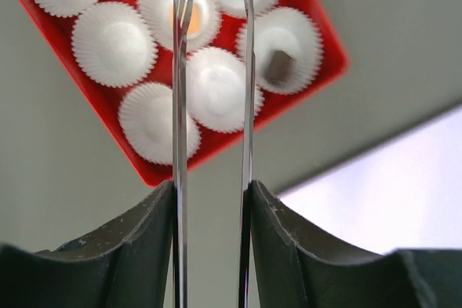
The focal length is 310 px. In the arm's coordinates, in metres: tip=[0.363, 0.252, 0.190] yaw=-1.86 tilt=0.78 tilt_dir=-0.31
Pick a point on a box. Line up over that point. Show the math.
Box: at (153, 174)
Spot straight below the gripper: (209, 155)
Gap right in the picture ~ -0.052 m
Gap up in the picture ~ -0.020 m
Picture right, in the arm's axes = (cos(yaw), sin(yaw)) = (cos(-1.86), sin(-1.86)) = (-0.285, -0.958)
Picture up, in the arm's axes = (-sin(yaw), cos(yaw)) = (0.958, -0.285)
Move = gap right * picture right + gap up * picture up = -0.052 * (-0.285, -0.958) + (-0.020) * (0.958, -0.285) = (-0.004, 0.056) m
Goal = tip + move = (0.363, 0.252) + (-0.004, 0.056) = (0.359, 0.308) m
Length of the move = sqrt((-0.004)**2 + 0.056**2) = 0.056 m
Lined up to begin with (within 0.02 m)? 0.056 >= 0.02, so no
